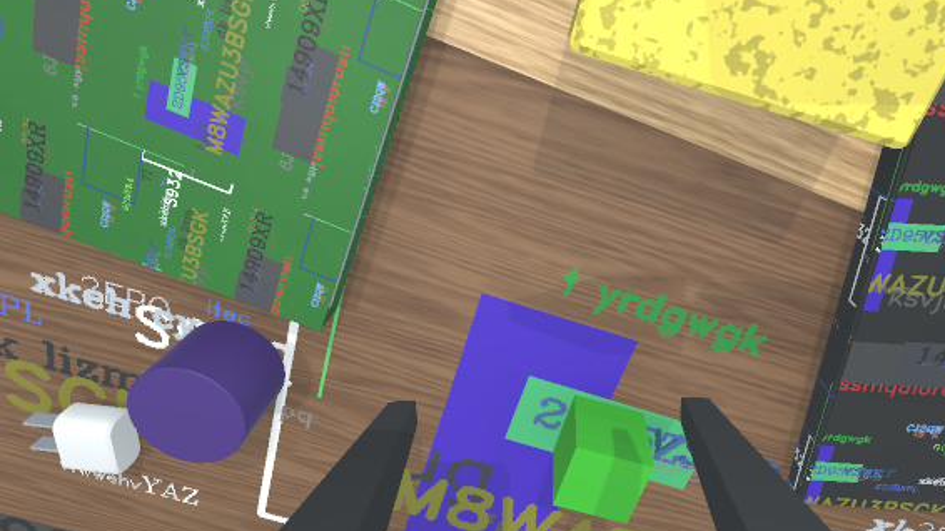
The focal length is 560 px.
Q1. Estimate the distance between the fingertips and the charger @ (89, 438). In centimeters, please.
A1. 19.7cm away.

Q2. How far away along the pointing direction is the cylinder @ (207, 391) from the gripper fingertips? In centimeters, please.
A2. That'd be 3.7cm.

Q3. Along the gripper's pointing direction, would the book @ (217, 49) lie beyond a 1.6cm advance? Return a boolean.
A3. true

Q4. How far sideways must you move the gripper to be aligned with the cube @ (601, 460)? In centimeters, please.
A4. My estimate is 2.0cm right.

